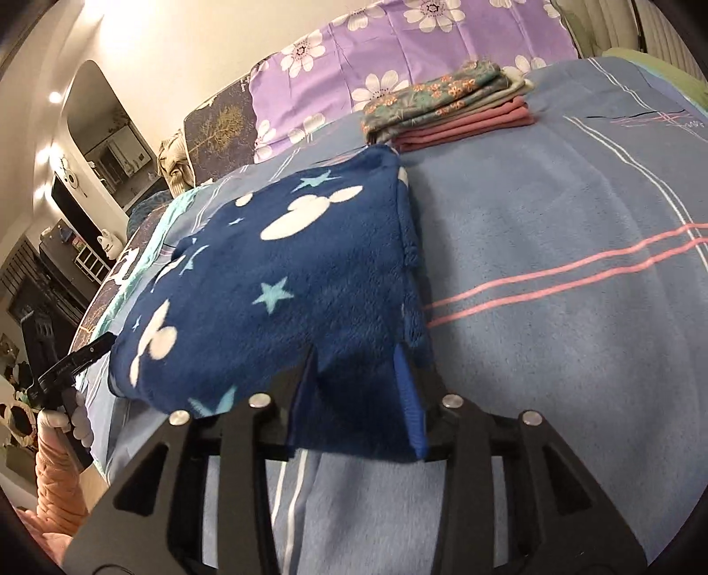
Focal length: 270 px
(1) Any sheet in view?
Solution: Yes.
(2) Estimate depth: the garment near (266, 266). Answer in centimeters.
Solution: Around 18.7cm.
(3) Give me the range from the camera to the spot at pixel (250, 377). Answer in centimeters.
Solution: Around 13.0cm.
